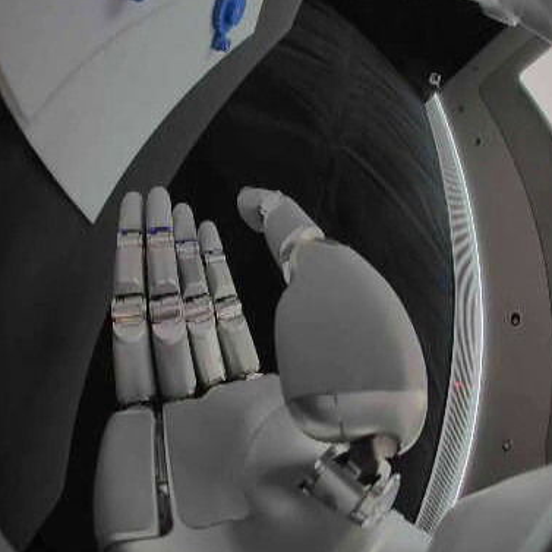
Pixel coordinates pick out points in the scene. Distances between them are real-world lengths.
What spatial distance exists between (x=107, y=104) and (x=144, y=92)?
0.148 feet

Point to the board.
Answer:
(92, 44)

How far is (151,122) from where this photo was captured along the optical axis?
0.524 feet

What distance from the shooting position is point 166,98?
0.163 meters

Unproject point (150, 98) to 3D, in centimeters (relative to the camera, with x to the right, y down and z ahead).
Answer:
(-12.3, -14.0, 13.8)

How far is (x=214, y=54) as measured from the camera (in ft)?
0.655

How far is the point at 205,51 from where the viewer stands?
0.178 m

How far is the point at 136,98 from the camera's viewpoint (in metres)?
0.121

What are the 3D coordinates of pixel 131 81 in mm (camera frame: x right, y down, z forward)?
(-119, -129, 103)

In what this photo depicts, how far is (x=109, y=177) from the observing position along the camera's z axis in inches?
5.28

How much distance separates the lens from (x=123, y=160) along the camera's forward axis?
145 millimetres

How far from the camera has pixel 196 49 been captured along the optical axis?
159 millimetres
